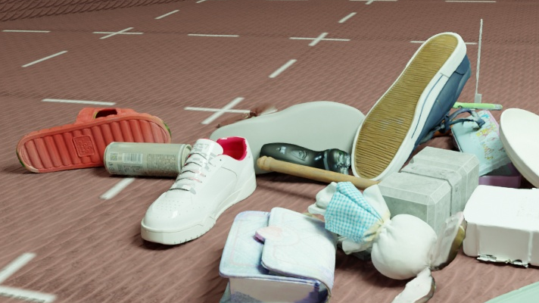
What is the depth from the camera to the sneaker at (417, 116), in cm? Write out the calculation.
Opposite edges: (462, 40), (354, 176)
Actual size across the line of sight: about 27.5 cm
Size in pixels = sqrt((462 - 354)^2 + (176 - 40)^2) = 174 px
Focal length: about 690 px
Distance from the camera = focal length * actual size / size in pixels = 690 * 27.5 / 174 = 109.1 cm
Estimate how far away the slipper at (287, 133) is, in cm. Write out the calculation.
Opposite edges: (209, 135), (350, 161)
Actual size across the line of sight: about 23.4 cm
Size in pixels = sqrt((350 - 209)^2 + (161 - 135)^2) = 143 px
Distance from the camera = focal length * actual size / size in pixels = 690 * 23.4 / 143 = 112.9 cm
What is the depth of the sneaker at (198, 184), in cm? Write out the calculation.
Opposite edges: (244, 138), (168, 245)
Actual size across the line of sight: about 18.4 cm
Size in pixels = sqrt((244 - 168)^2 + (245 - 138)^2) = 131 px
Distance from the camera = focal length * actual size / size in pixels = 690 * 18.4 / 131 = 96.9 cm
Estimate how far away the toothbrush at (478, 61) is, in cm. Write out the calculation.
Opposite edges: (480, 19), (478, 102)
Actual size across the line of sight: about 16.1 cm
Size in pixels = sqrt((480 - 478)^2 + (102 - 19)^2) = 83 px
Distance from the camera = focal length * actual size / size in pixels = 690 * 16.1 / 83 = 133.8 cm
